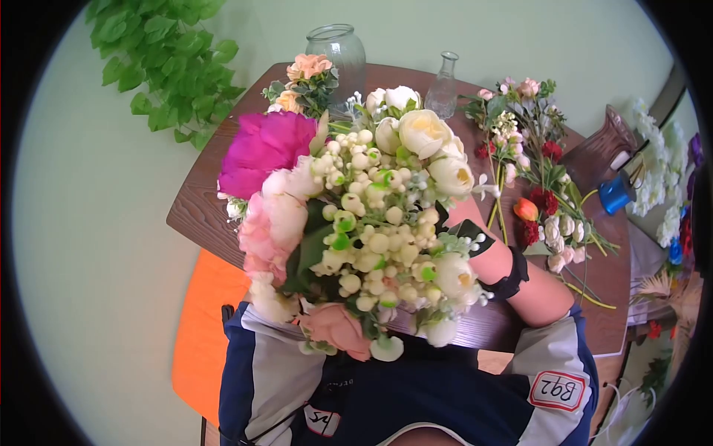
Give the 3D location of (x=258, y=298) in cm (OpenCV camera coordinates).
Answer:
(-7.2, 5.4, 13.7)

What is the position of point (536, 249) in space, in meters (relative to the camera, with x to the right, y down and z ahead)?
(0.286, 0.049, 0.295)

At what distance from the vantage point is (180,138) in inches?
17.70

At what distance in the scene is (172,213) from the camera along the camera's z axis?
41.1 cm

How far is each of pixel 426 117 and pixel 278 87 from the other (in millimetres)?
281

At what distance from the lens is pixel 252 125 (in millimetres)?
158

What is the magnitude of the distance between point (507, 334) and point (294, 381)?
320 mm

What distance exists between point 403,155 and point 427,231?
0.179 feet

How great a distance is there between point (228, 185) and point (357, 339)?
16.0 centimetres

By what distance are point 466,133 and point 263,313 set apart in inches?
18.79

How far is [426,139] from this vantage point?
0.12 meters

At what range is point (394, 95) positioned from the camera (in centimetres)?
14.9

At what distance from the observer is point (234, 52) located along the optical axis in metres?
0.44

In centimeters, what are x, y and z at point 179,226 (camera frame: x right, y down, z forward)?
(-42.1, 1.5, 39.5)

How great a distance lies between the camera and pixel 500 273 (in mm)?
219

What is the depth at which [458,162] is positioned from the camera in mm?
116

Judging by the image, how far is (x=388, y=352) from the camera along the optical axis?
0.13 m
